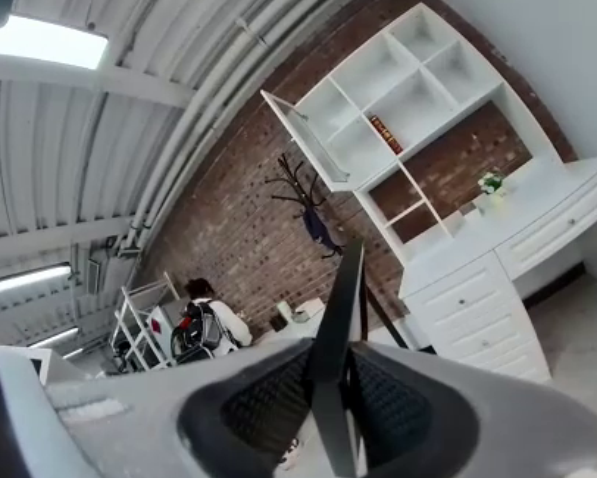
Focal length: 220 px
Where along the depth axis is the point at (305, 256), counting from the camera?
around 184.7 centimetres
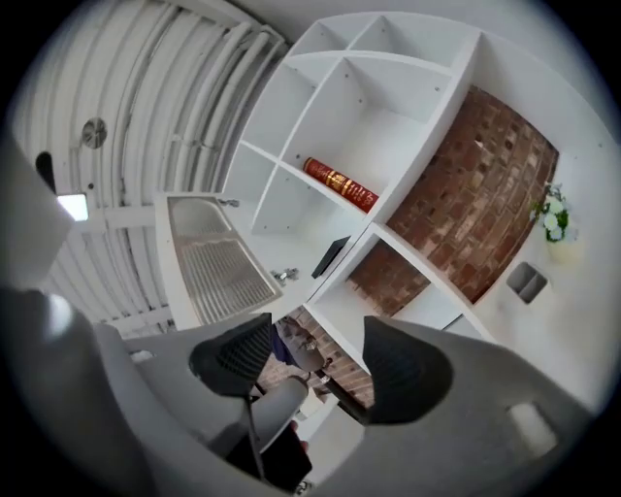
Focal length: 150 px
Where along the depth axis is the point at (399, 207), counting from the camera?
around 51.4 centimetres
